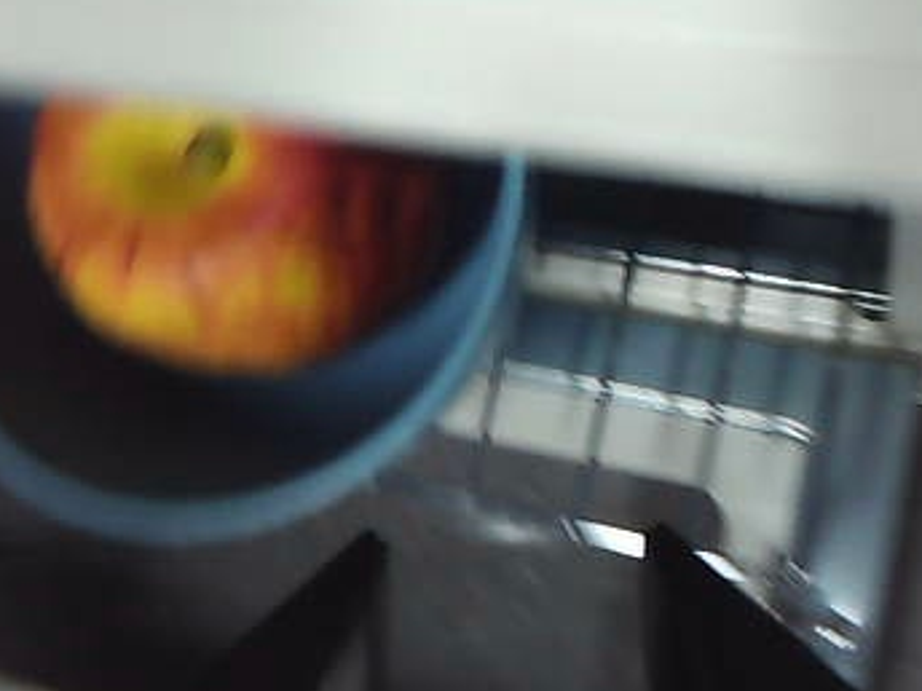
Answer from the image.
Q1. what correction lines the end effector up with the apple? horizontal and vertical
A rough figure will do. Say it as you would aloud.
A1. Five centimetres to the left, then one centimetre up

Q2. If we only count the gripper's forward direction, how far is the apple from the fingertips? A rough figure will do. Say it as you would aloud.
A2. Nine centimetres

